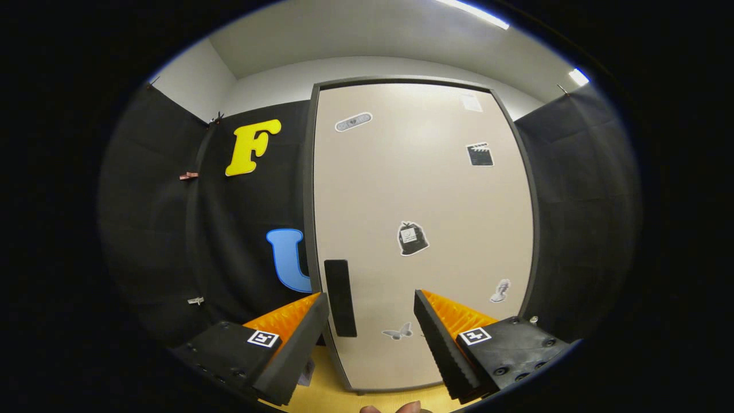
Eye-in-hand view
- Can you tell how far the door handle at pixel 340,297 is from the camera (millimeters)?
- 226 mm
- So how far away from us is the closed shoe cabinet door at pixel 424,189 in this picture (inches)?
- 9.5 in
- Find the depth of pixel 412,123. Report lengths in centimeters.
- 25.6 cm
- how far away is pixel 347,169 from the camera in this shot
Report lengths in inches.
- 9.8 in
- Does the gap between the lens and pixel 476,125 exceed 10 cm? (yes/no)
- Yes
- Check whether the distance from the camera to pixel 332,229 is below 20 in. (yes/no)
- Yes
